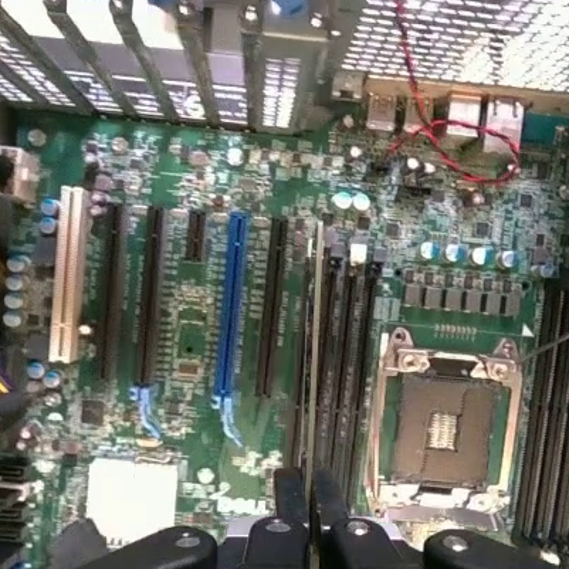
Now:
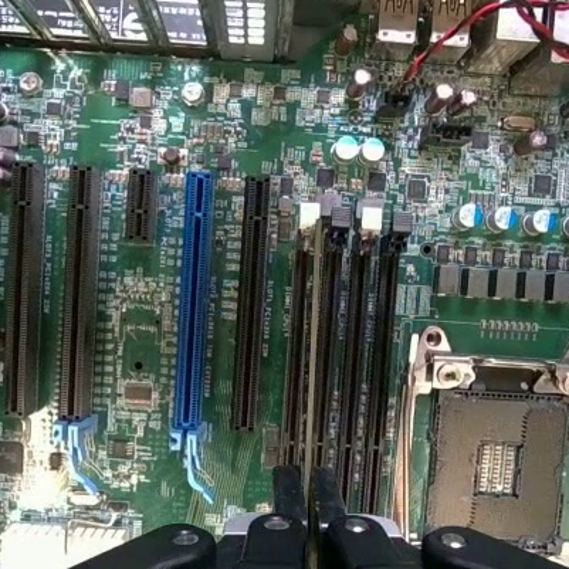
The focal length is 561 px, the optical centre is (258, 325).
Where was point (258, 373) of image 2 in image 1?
[275, 357]
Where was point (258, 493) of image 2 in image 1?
[272, 443]
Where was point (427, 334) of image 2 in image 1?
[396, 333]
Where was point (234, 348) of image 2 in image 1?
[259, 338]
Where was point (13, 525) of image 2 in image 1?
[95, 460]
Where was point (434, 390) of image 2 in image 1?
[400, 373]
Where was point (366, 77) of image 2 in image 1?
[358, 152]
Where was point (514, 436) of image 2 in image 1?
[456, 408]
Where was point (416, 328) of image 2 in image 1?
[388, 328]
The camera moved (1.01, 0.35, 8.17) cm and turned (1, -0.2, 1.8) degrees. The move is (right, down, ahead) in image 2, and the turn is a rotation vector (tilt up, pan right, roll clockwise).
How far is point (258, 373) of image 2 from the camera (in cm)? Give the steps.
Same point in image 1: (275, 357)
Lens distortion: small
Without the rotation = (275, 357) rotated by (-1, 0.2, -1.8) degrees = (278, 366)
Disparity in x = 278 - 258 = 20 px
Pixels from centre = 278 - 258 = 20 px
Depth = (focal length * move right - pixels from centre * move ahead) / disparity = (561 * 1.01 - 20 * 8.17) / 20 = (566.61 - 163.4) / 20 = 403.21 / 20 = 20.2 cm
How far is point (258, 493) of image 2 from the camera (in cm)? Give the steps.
Same point in image 1: (272, 443)
Lens distortion: small
Without the rotation = (272, 443) rotated by (-1, 0.2, -1.8) degrees = (278, 453)
Disparity in y = 453 - 493 = -40 px
Pixels from centre = 453 - 325 = 128 px
Depth = (focal length * move down - pixels from centre * move ahead) / disparity = (561 * 0.35 - 128 * 8.17) / (-40) = (196.35 - 1045.76) / (-40) = -849.41 / (-40) = 21.2 cm
